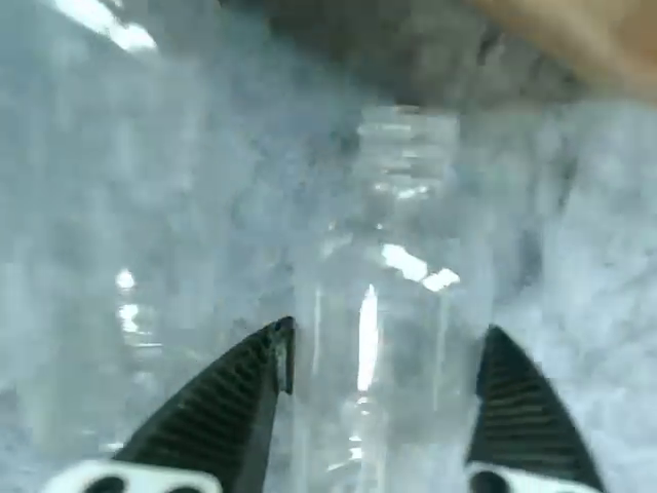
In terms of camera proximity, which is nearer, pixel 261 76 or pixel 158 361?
pixel 261 76

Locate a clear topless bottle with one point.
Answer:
[395,257]

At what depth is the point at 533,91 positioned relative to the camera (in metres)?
0.103

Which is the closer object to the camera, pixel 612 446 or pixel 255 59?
pixel 255 59

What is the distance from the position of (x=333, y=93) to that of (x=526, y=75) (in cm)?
4.3

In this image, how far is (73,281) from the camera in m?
0.127

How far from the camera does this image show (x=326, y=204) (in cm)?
11.4

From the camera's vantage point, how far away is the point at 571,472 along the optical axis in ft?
0.254

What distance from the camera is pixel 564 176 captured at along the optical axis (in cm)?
11.1

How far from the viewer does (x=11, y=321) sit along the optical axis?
13.3 centimetres

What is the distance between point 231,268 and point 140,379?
0.160ft

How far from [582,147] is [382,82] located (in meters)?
0.049

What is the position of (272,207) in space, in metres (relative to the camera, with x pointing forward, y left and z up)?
(0.117, 0.017, 0.010)

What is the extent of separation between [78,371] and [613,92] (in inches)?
6.32

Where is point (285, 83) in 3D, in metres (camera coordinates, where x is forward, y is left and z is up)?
(0.106, 0.012, 0.037)

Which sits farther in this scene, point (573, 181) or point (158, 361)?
point (158, 361)

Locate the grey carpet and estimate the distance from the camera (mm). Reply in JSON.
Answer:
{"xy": [123, 153], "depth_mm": 113}

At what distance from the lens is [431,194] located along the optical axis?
110 mm

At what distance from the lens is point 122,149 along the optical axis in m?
0.113
